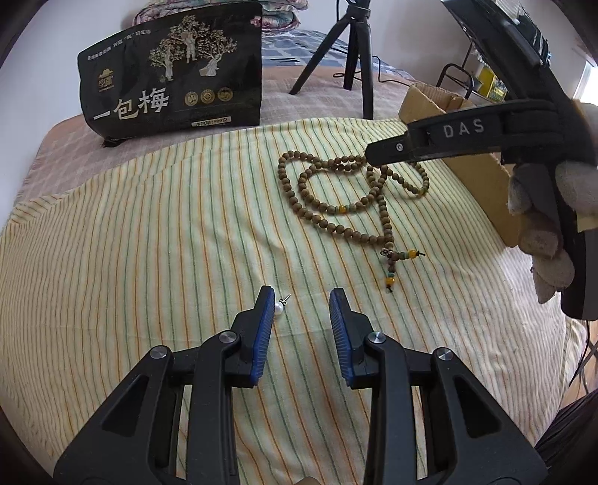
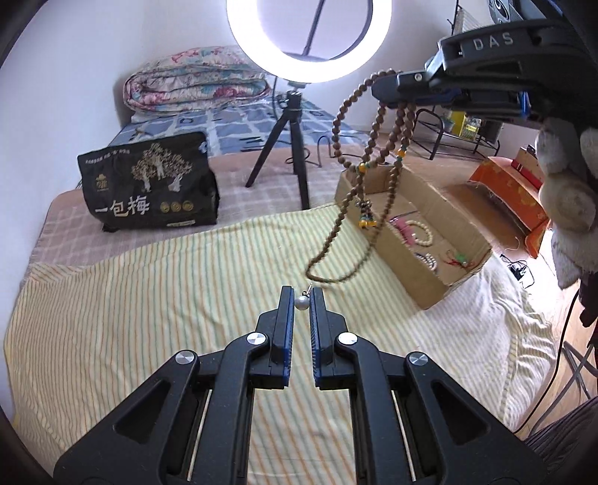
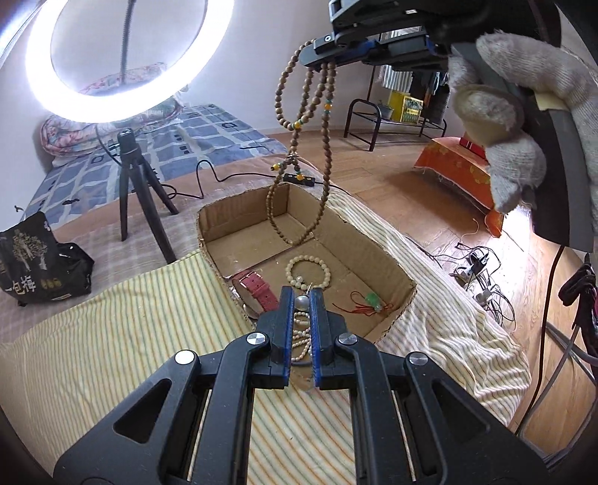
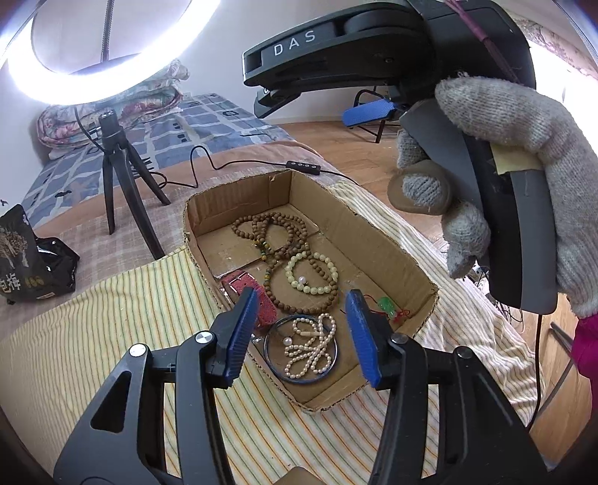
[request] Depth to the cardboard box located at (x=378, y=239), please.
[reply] ~247 millimetres
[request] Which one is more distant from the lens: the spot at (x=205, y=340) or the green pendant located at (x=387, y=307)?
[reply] the green pendant located at (x=387, y=307)
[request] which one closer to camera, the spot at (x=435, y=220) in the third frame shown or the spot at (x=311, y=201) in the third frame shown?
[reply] the spot at (x=311, y=201) in the third frame shown
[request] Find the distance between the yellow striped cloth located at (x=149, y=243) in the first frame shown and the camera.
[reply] ~146 millimetres
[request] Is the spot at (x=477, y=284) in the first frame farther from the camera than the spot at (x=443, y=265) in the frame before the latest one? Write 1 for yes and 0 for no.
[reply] 0
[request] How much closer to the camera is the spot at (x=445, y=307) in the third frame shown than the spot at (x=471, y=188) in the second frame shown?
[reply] 1095 millimetres
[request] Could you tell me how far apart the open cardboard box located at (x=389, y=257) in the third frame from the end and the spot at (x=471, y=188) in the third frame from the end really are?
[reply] ~1651 millimetres
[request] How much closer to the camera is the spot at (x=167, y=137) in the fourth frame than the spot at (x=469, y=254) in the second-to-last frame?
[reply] 268 millimetres
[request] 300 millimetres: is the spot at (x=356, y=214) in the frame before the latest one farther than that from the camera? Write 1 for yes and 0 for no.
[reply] 1
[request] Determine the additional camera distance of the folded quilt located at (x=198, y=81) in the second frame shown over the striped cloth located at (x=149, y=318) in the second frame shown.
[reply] ~582 millimetres
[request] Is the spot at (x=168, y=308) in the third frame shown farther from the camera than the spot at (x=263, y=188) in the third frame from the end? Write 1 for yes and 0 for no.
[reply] 0
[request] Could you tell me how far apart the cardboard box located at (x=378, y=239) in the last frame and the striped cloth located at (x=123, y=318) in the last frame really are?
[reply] ~304 millimetres
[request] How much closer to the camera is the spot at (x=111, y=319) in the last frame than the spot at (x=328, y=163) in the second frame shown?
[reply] 354 millimetres
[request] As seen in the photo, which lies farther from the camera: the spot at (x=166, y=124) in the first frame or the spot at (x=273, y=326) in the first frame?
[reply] the spot at (x=166, y=124) in the first frame
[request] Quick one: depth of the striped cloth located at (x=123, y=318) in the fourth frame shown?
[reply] ~190 millimetres
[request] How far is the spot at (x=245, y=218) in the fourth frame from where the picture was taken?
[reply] ~315 millimetres
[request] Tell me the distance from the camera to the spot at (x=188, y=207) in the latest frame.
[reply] ~256 millimetres
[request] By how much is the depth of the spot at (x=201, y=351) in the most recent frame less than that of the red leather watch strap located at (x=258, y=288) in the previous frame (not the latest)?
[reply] 153 millimetres
